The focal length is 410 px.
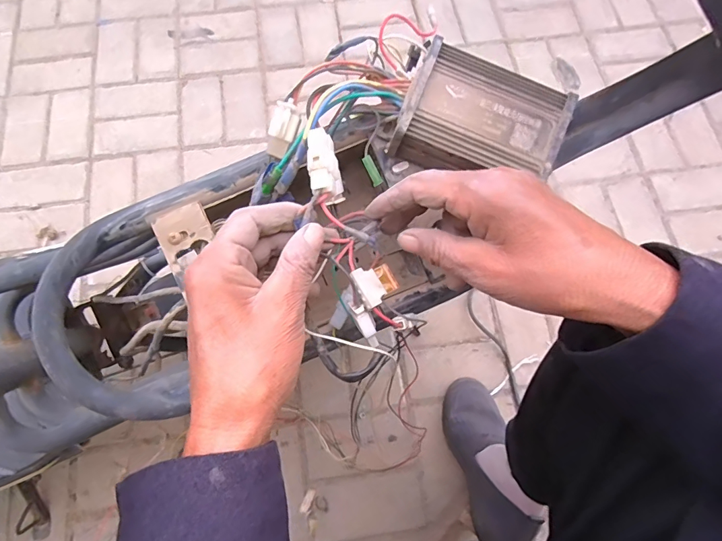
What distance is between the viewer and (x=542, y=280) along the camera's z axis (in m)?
0.213

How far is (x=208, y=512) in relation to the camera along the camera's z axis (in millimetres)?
174

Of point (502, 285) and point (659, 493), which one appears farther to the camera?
point (659, 493)

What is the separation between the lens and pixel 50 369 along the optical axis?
10.78 inches

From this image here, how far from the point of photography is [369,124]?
1.025 feet

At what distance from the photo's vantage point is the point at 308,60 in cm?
100.4

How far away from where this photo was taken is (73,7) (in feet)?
3.311

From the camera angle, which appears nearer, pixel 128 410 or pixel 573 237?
pixel 573 237

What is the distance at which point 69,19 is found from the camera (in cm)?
99.3

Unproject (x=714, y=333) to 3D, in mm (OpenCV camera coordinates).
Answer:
(164, 30, 203)

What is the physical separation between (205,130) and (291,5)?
42.4 cm

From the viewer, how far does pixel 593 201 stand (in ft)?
2.990

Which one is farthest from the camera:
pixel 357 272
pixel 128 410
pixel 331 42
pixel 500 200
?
pixel 331 42

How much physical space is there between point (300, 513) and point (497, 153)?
678mm

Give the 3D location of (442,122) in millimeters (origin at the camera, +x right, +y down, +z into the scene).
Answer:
(53, -97, 273)

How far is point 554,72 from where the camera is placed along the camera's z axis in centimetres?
102.3

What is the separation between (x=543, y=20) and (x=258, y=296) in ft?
3.795

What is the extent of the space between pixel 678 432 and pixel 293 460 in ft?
1.989

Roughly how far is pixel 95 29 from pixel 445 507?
132.8cm

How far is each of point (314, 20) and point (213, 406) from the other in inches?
42.91

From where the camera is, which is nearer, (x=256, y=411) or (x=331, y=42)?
(x=256, y=411)

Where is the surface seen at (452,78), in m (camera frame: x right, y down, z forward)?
(0.059, -0.127, 0.275)

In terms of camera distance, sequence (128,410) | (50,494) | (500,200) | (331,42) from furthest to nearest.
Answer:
(331,42)
(50,494)
(128,410)
(500,200)
